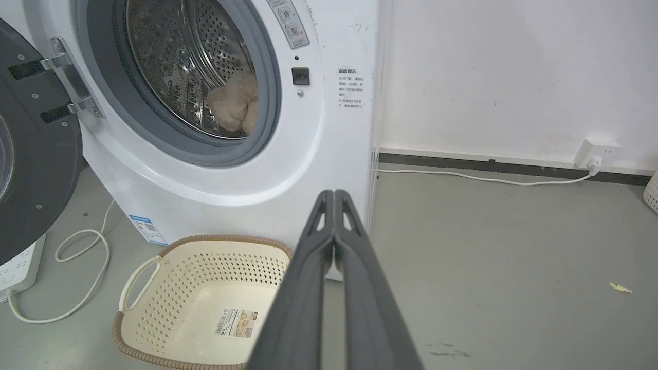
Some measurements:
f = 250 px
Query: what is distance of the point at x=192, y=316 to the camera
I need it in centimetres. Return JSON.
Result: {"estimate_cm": 55.8}
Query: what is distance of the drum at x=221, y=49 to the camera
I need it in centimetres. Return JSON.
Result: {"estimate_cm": 62.4}
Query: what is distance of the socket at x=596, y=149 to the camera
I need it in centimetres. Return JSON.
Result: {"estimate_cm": 73.6}
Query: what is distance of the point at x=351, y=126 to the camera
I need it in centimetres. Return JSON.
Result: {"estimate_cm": 33.0}
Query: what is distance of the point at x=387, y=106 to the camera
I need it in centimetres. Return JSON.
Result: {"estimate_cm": 83.7}
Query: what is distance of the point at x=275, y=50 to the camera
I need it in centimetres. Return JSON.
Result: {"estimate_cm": 31.5}
